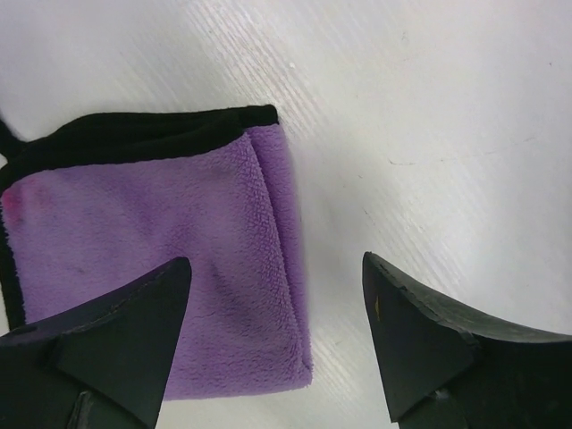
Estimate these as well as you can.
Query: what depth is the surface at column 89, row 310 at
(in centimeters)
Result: 8.8 cm from the camera.
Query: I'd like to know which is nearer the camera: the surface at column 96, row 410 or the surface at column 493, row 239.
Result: The surface at column 96, row 410 is nearer.
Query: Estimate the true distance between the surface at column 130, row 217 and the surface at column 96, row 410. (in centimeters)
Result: About 11.5 cm.
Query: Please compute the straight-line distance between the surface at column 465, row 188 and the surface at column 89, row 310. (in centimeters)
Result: Just about 16.5 cm.
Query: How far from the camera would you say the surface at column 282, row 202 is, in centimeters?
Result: Roughly 17.5 cm from the viewpoint.
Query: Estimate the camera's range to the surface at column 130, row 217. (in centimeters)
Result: I'd say 17.7 cm.
